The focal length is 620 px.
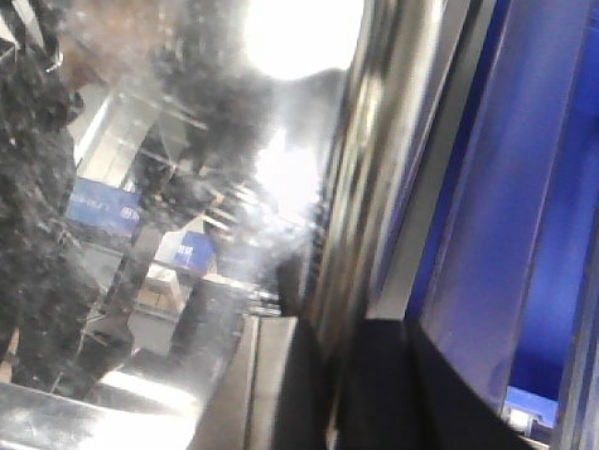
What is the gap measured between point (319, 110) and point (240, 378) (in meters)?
0.067

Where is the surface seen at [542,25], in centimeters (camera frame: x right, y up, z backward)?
(11.4, 9.3, -28.4)

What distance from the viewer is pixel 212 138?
0.503 ft

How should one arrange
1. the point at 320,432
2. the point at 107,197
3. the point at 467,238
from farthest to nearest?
the point at 467,238
the point at 107,197
the point at 320,432

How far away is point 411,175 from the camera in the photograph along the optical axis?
0.270 metres

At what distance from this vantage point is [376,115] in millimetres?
125

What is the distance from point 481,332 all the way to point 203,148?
0.134m

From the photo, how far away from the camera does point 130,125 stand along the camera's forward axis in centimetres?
15.7

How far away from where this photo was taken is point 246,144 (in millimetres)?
150

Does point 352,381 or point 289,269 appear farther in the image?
point 289,269

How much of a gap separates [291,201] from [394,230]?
123mm

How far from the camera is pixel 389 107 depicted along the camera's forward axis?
4.80 inches

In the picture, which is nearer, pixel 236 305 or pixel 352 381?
pixel 352 381

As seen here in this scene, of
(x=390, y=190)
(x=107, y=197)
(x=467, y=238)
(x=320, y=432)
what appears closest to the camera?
(x=320, y=432)

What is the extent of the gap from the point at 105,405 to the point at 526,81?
21.5 centimetres

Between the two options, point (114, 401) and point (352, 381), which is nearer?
point (352, 381)

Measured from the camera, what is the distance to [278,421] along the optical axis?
0.087m

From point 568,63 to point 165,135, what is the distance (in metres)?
0.201

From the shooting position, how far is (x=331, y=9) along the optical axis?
0.433 ft

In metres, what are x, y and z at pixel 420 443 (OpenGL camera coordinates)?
(0.016, -0.028, -0.083)

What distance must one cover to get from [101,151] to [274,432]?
4.19 inches

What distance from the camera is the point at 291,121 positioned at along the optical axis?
143mm

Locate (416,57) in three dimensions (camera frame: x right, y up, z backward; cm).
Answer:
(2.3, 3.3, -12.0)
